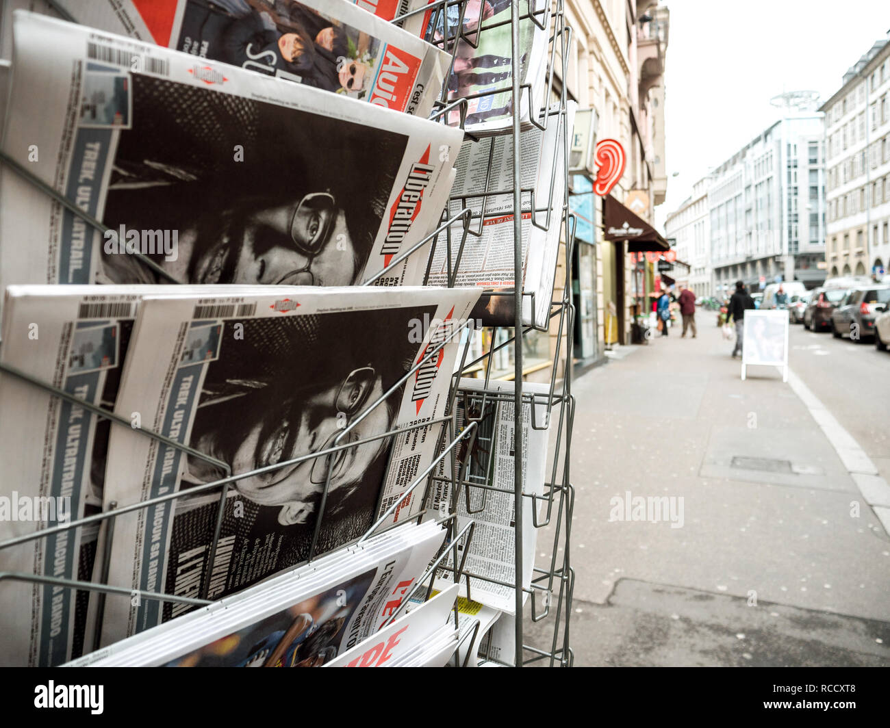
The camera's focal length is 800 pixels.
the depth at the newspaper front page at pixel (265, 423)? 24.4 in
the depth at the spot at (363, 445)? 28.5 in
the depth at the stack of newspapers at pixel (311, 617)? 25.7 in
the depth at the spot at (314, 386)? 25.5 in
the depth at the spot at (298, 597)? 24.2 in
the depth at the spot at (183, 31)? 21.7 in
